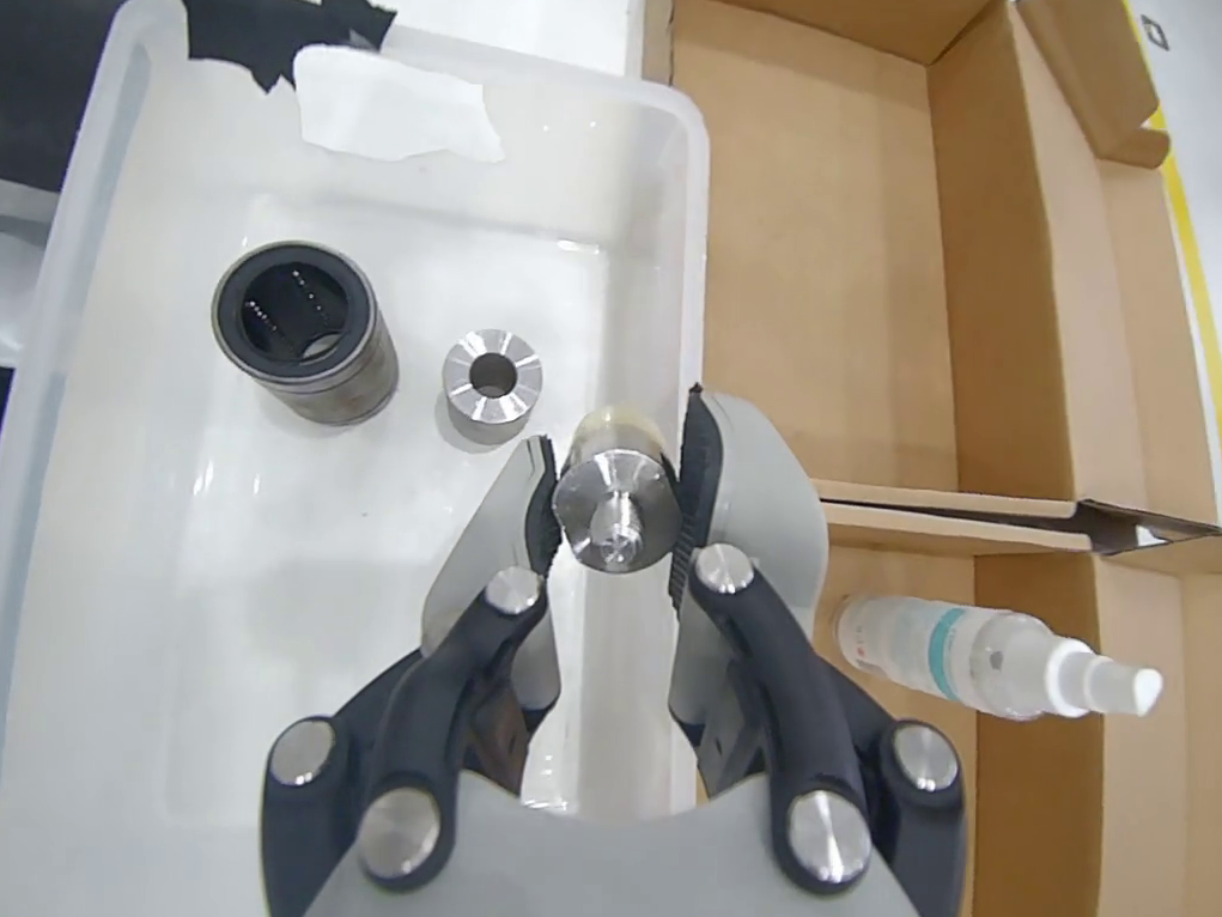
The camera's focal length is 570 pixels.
(1) From the camera's viewpoint, should the bottle at (971,651) be moved right or left to close the sideways gap to the steel pin?
Solution: Left.
(2) If the arms must not cross, with one working from the image's left and the other from its right, which object goes to the right arm, the steel pin or the bottle at (971,651)?
Solution: The bottle.
(3) A crop window starts centred on the image; to move it farther from the box at (1090,849), should it slide right or left?
Solution: Left.
(4) Suppose a sound pulse were emitted from the camera. Which would it hit later, the steel pin or the bottle at (971,651)?
Solution: The bottle.
